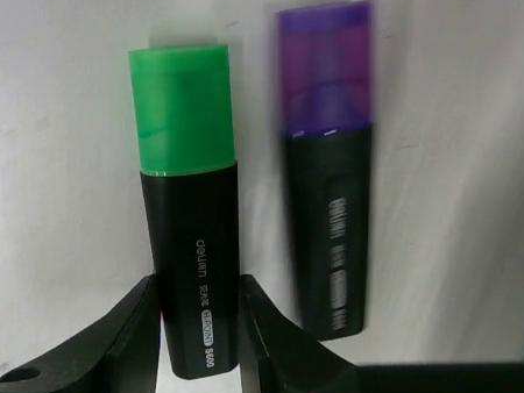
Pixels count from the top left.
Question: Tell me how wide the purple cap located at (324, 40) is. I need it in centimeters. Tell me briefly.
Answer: 2.3cm wide.

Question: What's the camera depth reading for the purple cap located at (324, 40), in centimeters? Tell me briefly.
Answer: Close to 11.5cm.

